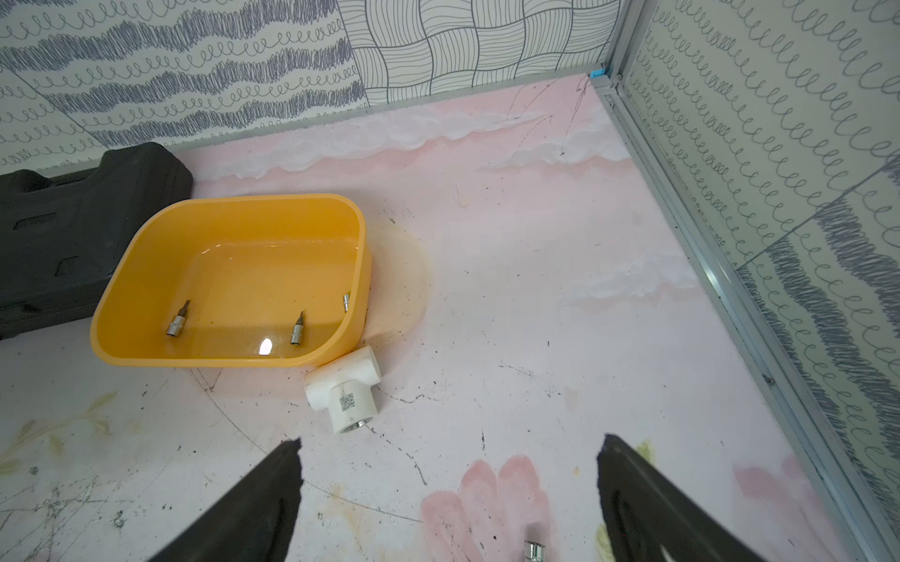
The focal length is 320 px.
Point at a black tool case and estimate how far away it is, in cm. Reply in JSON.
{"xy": [73, 217], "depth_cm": 34.0}
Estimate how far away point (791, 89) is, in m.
0.284
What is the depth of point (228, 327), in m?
0.338
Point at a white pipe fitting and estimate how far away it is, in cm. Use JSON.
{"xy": [342, 381], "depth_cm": 27.1}
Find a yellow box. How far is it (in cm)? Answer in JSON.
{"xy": [264, 258], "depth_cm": 37.0}
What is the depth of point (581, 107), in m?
0.440
